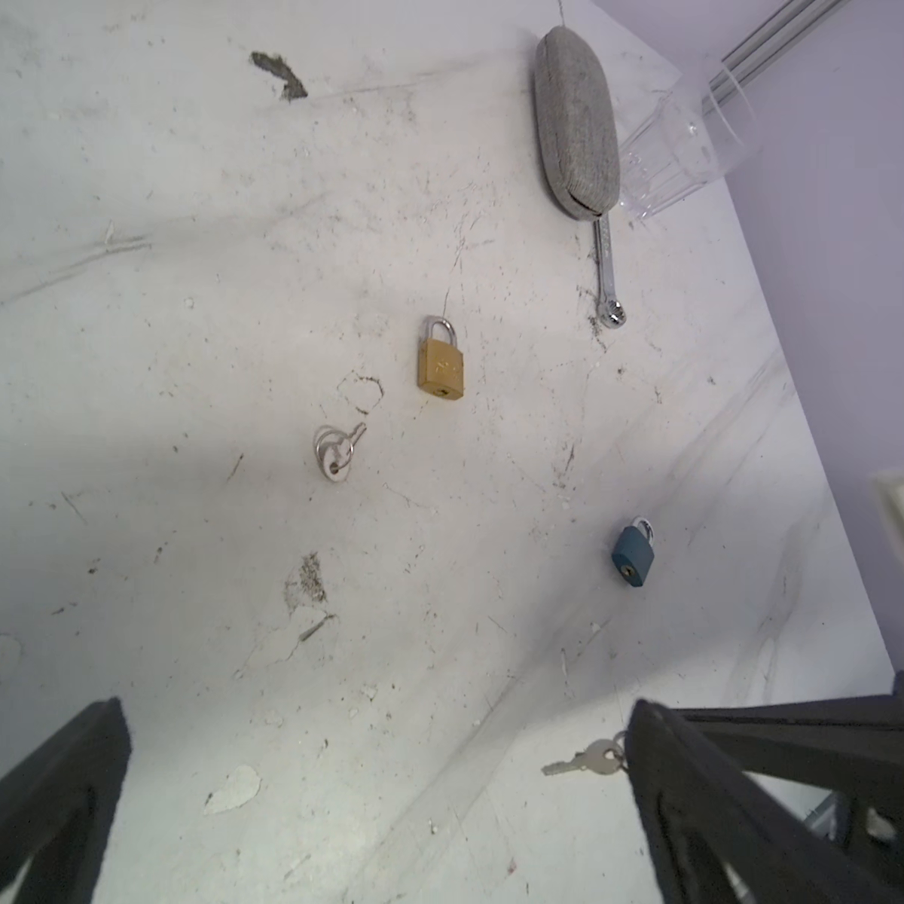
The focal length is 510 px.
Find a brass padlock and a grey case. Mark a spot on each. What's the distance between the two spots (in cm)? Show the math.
Brass padlock: at (438, 362), depth ~ 26.2 cm
Grey case: at (573, 99), depth ~ 37.5 cm
Offset across the image ~ 22.9 cm
Depth offset = 37.5 - 26.2 = 11.3 cm
Distance = sqrt(offset across the image**2 + depth offset**2) = sqrt(22.9**2 + 11.3**2) = 25.5 cm
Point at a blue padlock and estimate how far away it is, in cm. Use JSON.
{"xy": [633, 554], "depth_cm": 30.3}
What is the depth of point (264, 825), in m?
0.173
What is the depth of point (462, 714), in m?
0.224
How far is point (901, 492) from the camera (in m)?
0.137
